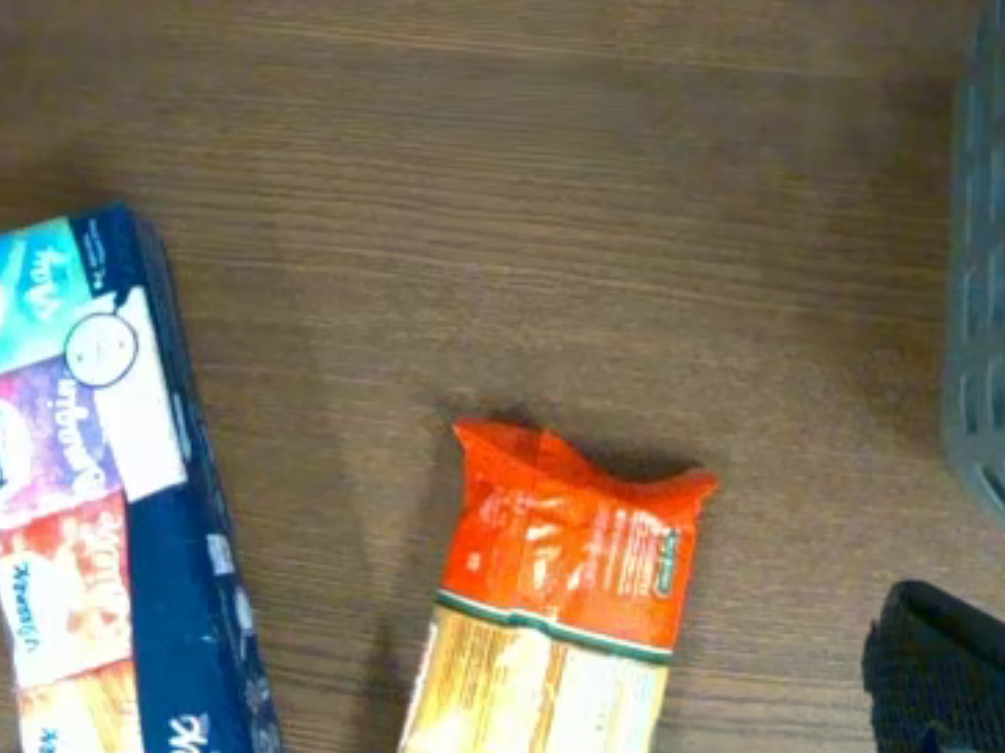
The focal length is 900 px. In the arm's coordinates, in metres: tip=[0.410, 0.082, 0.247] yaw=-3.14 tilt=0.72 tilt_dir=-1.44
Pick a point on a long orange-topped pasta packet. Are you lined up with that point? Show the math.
Long orange-topped pasta packet: pixel (535, 704)
Spot straight below the gripper: (497, 585)
Error right in the picture ~ 0.012 m
Error up in the picture ~ -0.039 m
Picture right, in the arm's axes = (cos(yaw), sin(yaw)) = (cos(-3.14), sin(-3.14)) = (-1.000, -0.002)
Picture up, in the arm's axes = (-sin(yaw), cos(yaw)) = (0.002, -1.000)
Move = error right * picture right + error up * picture up = 0.012 * (-1.000, -0.002) + (-0.039) * (0.002, -1.000) = (-0.012, 0.039) m
Goal = tip + move = (0.410, 0.082) + (-0.012, 0.039) = (0.398, 0.121) m
Distance to move = sqrt((-0.012)**2 + 0.039**2) = 0.041 m
Lined up (within 0.02 m)? 0.041 >= 0.02, so no
